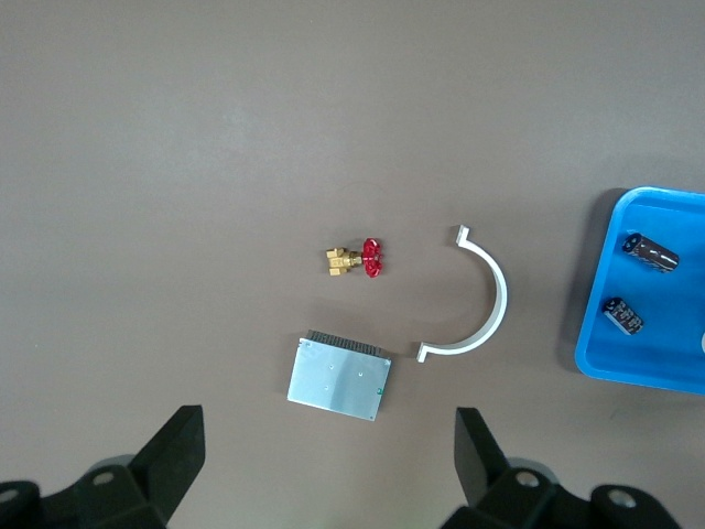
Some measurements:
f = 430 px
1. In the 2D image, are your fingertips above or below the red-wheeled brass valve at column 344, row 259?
The fingertips appear below the red-wheeled brass valve at column 344, row 259 in the 2D image.
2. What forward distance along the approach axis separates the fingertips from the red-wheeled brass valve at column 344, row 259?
Roughly 16.4 inches ahead of the tips.
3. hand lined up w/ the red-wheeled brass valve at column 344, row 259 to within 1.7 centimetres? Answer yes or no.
no
